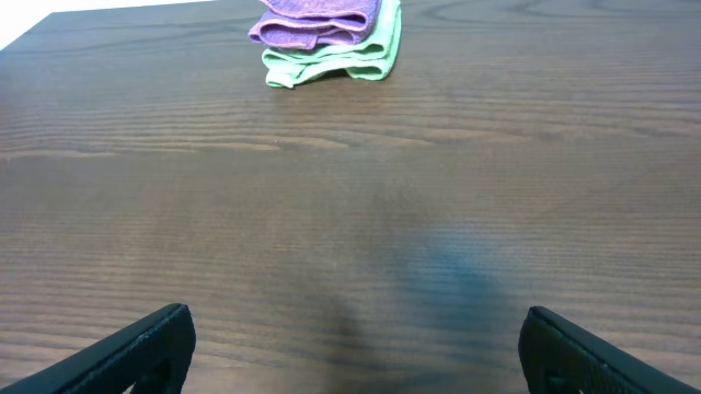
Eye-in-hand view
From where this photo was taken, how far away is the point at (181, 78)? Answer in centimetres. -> ~41.5 centimetres.
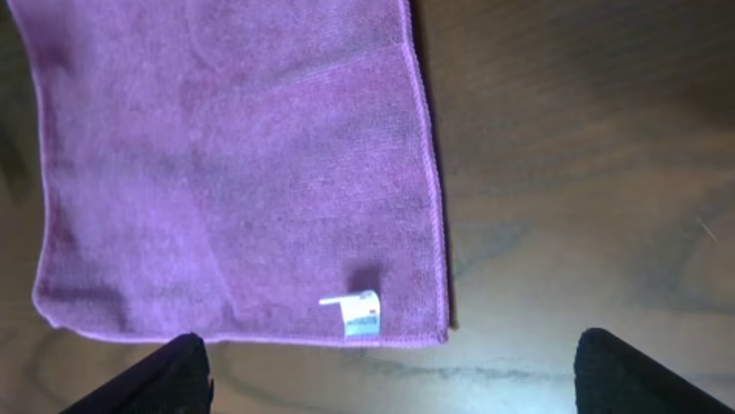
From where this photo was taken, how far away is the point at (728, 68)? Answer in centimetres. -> ~16.7 centimetres.
